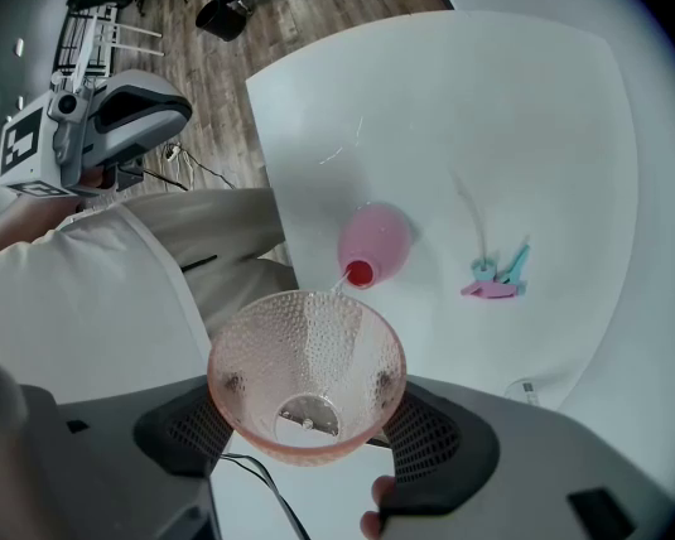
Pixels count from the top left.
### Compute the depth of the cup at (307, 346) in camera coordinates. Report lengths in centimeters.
9.9 centimeters

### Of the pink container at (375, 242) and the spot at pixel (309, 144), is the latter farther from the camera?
Yes

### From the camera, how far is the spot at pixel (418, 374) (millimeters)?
338 millimeters

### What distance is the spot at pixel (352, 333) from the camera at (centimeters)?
9.5 centimeters

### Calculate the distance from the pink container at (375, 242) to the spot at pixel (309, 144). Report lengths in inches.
7.8 inches

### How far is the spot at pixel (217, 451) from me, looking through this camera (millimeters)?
53 millimeters

